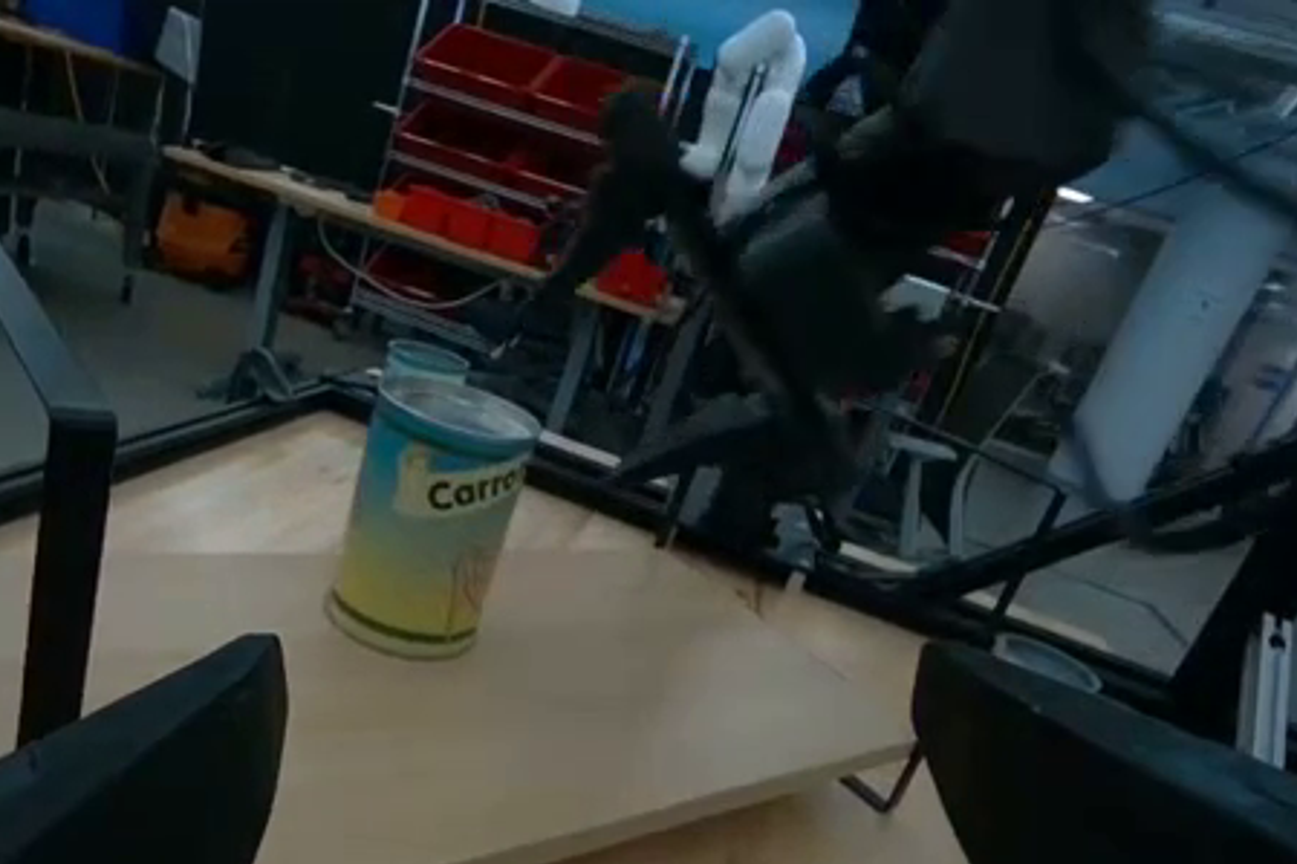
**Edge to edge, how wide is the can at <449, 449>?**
0.062m

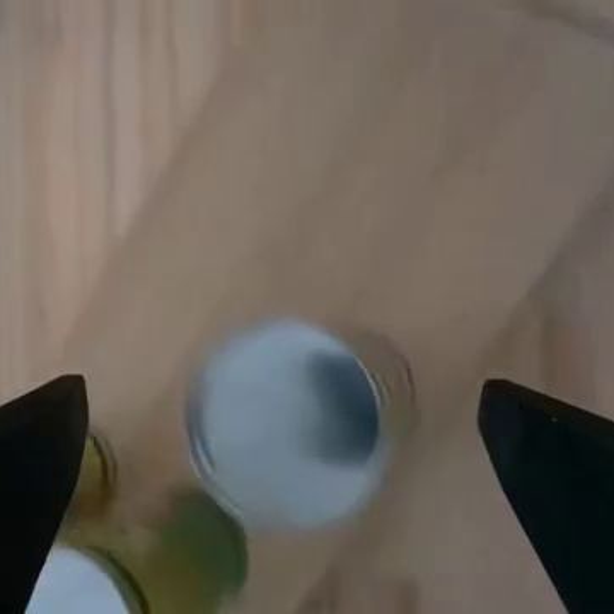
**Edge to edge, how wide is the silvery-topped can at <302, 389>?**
0.065m

